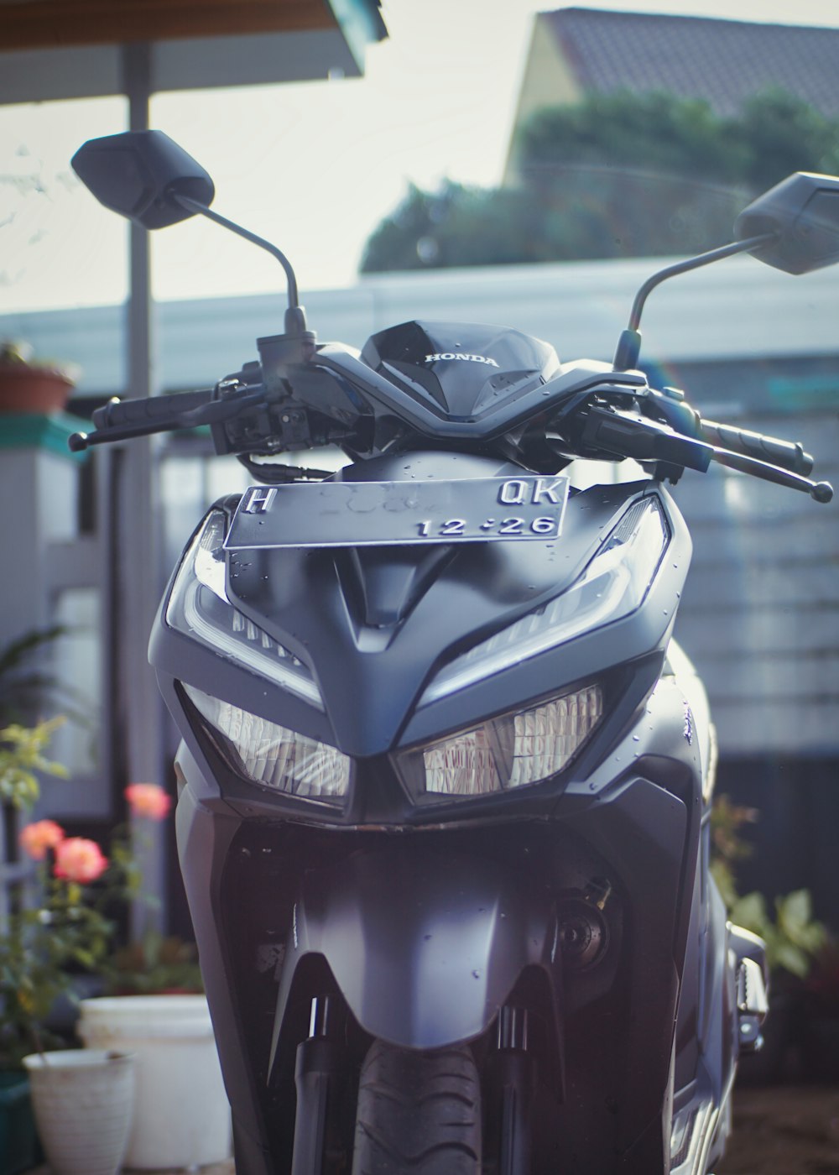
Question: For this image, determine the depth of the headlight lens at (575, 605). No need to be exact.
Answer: 124cm.

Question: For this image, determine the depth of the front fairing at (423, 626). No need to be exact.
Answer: 122cm.

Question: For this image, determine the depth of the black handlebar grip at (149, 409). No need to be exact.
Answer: 158cm.

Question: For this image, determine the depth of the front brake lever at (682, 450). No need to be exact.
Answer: 140cm.

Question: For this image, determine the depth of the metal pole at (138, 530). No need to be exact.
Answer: 280cm.

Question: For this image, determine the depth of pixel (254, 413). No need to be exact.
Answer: 153cm.

